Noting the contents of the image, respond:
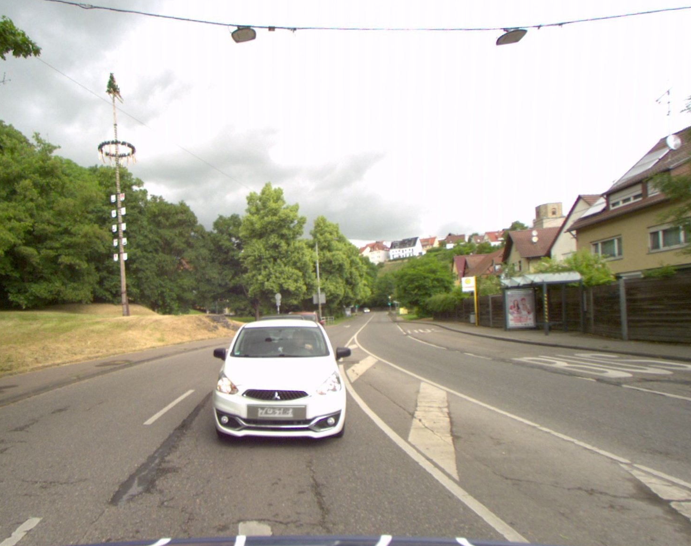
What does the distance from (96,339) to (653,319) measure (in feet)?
68.1

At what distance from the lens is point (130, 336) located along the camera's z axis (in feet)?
65.3

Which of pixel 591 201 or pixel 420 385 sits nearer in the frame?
pixel 420 385

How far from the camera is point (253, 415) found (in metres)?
4.51

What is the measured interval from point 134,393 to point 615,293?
16.7 m

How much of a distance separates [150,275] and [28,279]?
12.9 m

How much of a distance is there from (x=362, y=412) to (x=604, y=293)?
48.9 feet

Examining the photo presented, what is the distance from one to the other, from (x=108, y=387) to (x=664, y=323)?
16.3 m

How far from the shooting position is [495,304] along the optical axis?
95.5 ft

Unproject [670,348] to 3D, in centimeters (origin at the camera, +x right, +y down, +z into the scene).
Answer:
(916, 234, 1519)

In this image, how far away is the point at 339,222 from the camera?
2882 inches

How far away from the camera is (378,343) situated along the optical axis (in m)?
22.2

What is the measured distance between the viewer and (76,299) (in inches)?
1308

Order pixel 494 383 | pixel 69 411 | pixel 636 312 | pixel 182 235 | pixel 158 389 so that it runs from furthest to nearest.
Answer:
1. pixel 182 235
2. pixel 636 312
3. pixel 494 383
4. pixel 158 389
5. pixel 69 411

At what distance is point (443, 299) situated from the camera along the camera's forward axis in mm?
44265

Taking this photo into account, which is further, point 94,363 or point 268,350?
point 94,363

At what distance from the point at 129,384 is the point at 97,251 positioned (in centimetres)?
3627

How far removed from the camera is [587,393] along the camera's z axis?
953 cm

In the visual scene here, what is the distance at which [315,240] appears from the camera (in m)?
63.2

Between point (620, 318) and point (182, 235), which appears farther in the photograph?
point (182, 235)

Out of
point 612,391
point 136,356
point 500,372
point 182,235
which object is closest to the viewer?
point 612,391

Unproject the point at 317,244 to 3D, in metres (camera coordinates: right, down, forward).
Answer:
(-4.02, -3.47, 54.54)

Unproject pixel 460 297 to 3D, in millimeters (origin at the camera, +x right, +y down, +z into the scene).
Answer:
(8836, 2185, 38903)
